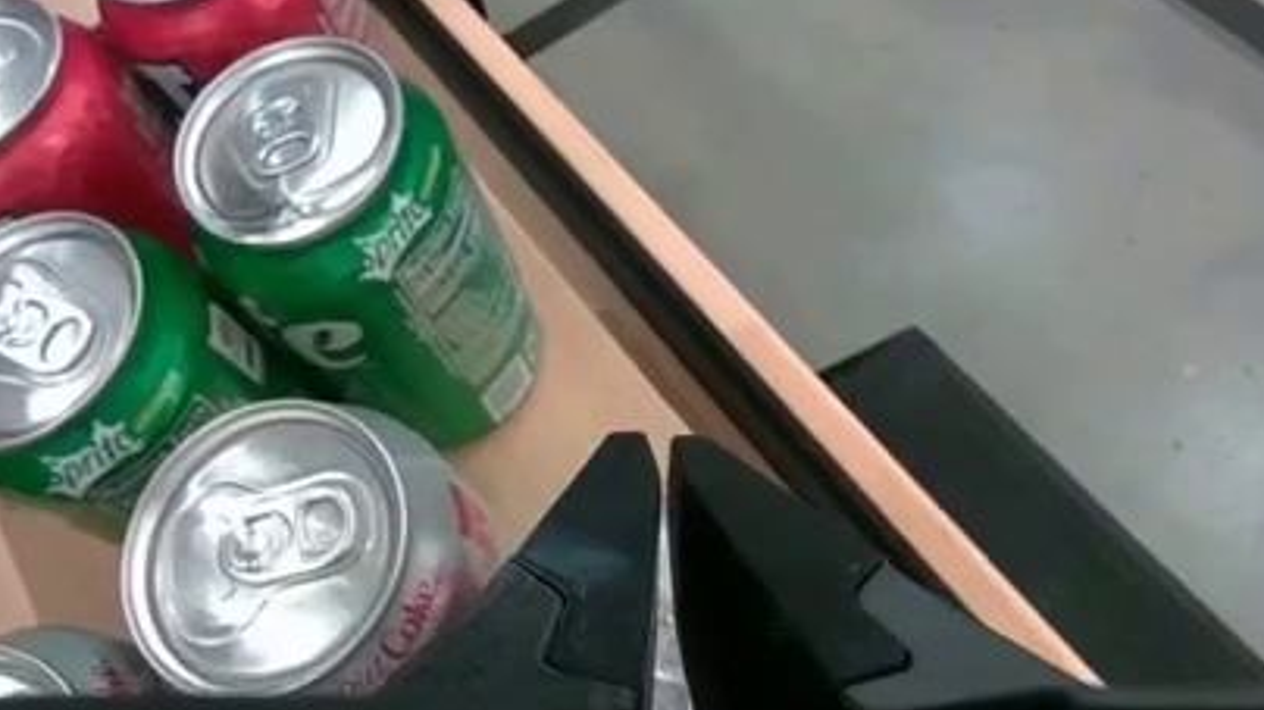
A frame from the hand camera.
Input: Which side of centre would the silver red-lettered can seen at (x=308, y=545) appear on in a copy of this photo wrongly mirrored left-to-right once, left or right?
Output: right
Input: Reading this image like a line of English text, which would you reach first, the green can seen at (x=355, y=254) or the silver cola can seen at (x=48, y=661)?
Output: the silver cola can
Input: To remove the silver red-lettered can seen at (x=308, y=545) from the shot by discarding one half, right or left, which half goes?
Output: left
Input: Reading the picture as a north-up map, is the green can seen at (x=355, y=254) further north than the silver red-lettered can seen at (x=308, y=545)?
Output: yes
